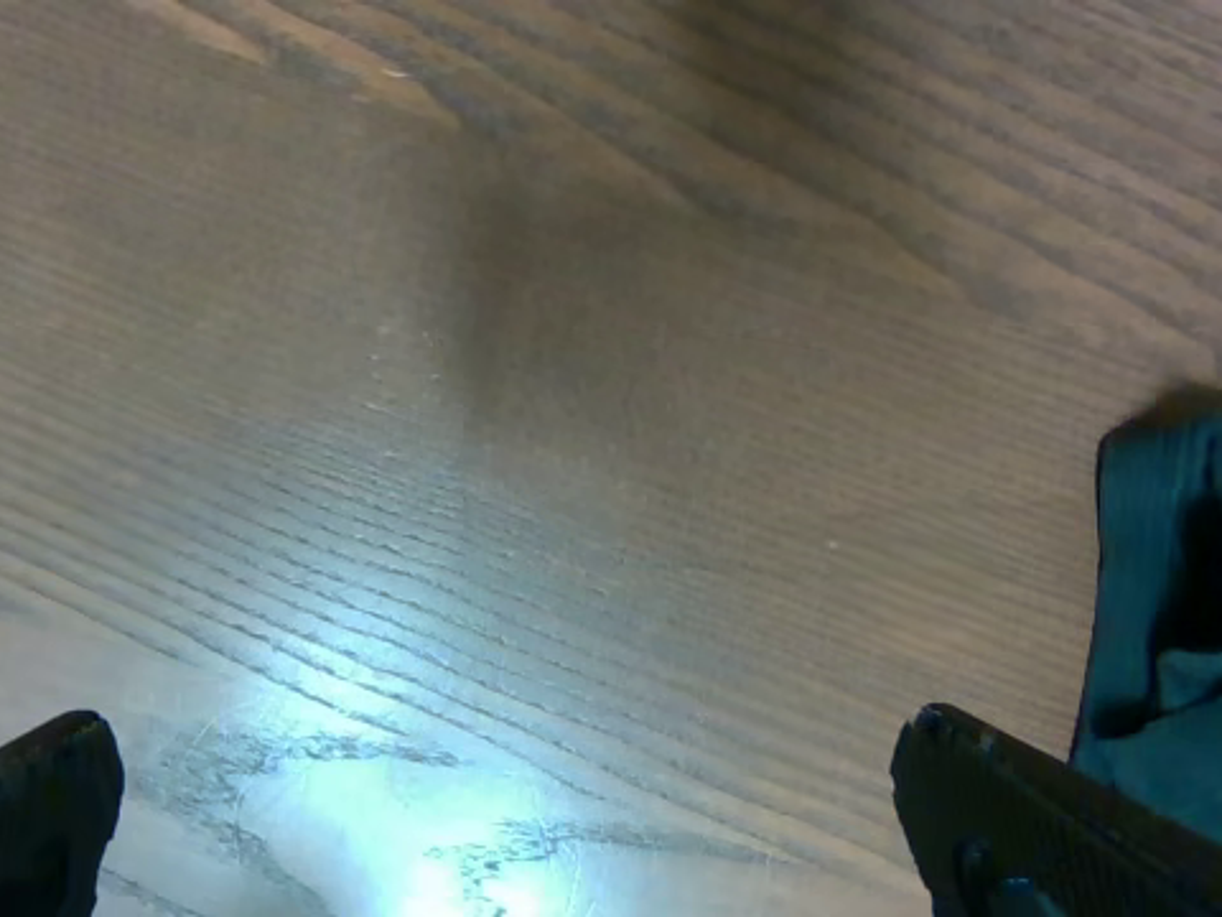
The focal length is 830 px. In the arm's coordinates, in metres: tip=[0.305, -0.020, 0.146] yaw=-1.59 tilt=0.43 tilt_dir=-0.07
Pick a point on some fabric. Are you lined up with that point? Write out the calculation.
Fabric: at (1197, 734)
Where the gripper would land: (496, 558)
Gap right in the image ~ 0.217 m
Gap up in the image ~ -0.053 m
Image right, in the arm's axes = (cos(yaw), sin(yaw)) = (cos(-1.59), sin(-1.59)) = (-0.019, -1.000)
Image up, in the arm's axes = (-sin(yaw), cos(yaw)) = (1.000, -0.019)
Move = gap right * image right + gap up * image up = 0.217 * (-0.019, -1.000) + (-0.053) * (1.000, -0.019) = (-0.057, -0.216) m
Goal = tip + move = (0.305, -0.020) + (-0.057, -0.216) = (0.248, -0.236) m
Length of the move = sqrt((-0.057)**2 + (-0.216)**2) = 0.223 m
Lined up (within 0.02 m)? 0.223 >= 0.02, so no
